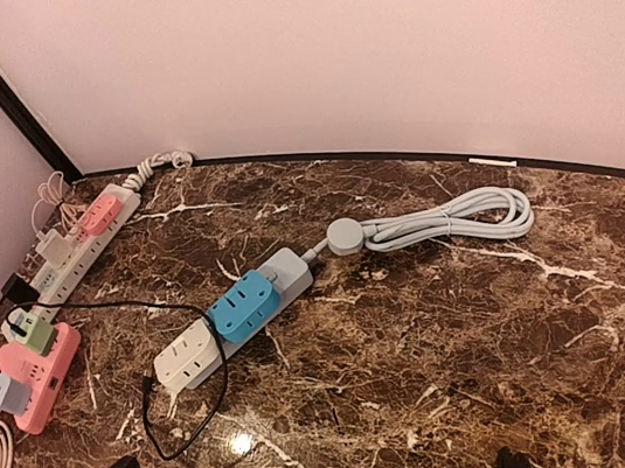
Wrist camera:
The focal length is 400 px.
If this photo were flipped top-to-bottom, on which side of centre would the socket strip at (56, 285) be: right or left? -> Left
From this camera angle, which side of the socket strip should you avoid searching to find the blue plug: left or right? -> Left
